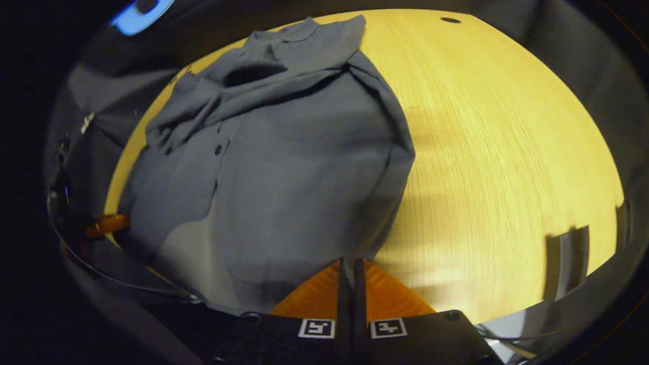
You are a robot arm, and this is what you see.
Weighing the table at 513,158 against pixel 485,293 for camera distance, the nearer is pixel 485,293.
Pixel 184,145 has a depth from the camera of 27 cm.
Along the optical axis, pixel 445,34 is offset behind pixel 454,83 by 6 cm.
distance from pixel 445,34 to the table at 513,158 is roughly 33 cm
The camera sees pixel 393,57 at a depth of 24 cm.
The straight-line distance between pixel 414,93 and pixel 454,225 is 17 cm.
Pixel 454,225 lies at roughly 13 cm from the camera.
